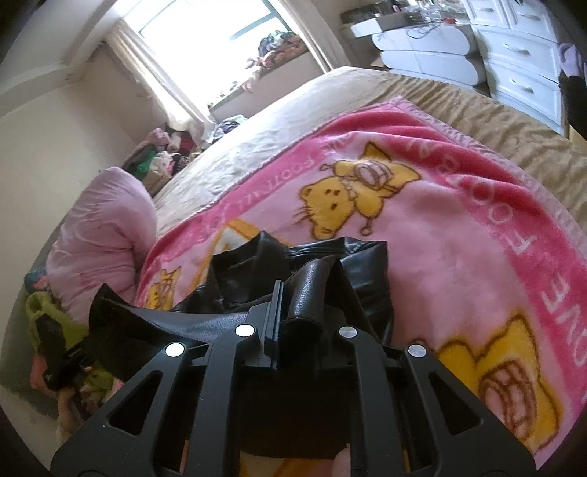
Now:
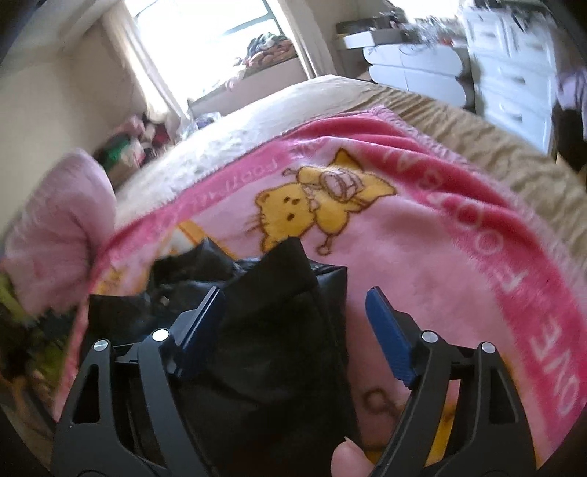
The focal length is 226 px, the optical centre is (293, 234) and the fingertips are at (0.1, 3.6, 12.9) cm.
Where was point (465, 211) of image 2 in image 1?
[478, 188]
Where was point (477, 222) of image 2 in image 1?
[489, 197]
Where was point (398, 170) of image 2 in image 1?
[420, 158]
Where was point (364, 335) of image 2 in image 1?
[405, 294]
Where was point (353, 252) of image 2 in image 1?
[390, 230]
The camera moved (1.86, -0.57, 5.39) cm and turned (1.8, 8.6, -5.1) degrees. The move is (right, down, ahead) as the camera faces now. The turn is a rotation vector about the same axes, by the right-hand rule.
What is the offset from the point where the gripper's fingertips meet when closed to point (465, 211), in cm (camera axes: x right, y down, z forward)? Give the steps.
In image 1: (478, 188)
Lens distortion: too large to triangulate
Depth ~ 20.1 cm
Right of the camera ~ 19.5 cm
Down from the camera ~ -2.6 cm
From the fingertips = (right, down, depth) - fingertips = (19.5, -2.6, 20.1) - (0.1, 3.6, 12.9) = (19.4, -6.2, 7.2) cm
Between the fingers? no
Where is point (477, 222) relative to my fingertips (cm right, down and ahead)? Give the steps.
In image 1: (489, 197)
Lens distortion: too large to triangulate
Depth ~ 18.8 cm
Right of the camera ~ 20.3 cm
Down from the camera ~ -1.3 cm
From the fingertips = (right, down, depth) - fingertips = (20.3, -1.3, 18.8) - (0.1, 3.6, 12.9) = (20.2, -4.9, 5.9) cm
Between the fingers? no
